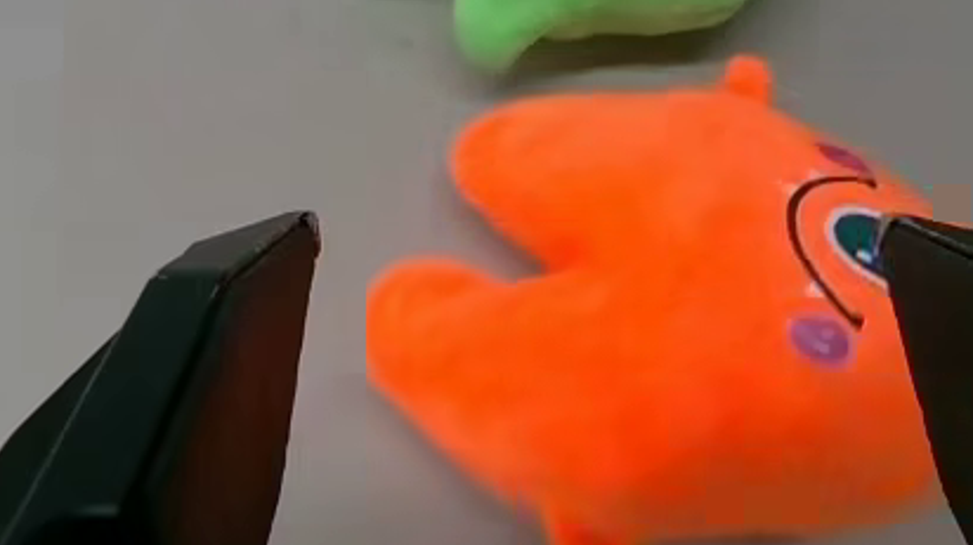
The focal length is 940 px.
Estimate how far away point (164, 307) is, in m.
0.075
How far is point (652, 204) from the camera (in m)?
0.167
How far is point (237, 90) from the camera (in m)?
0.219
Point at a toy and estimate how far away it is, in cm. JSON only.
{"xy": [693, 378], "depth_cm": 14.6}
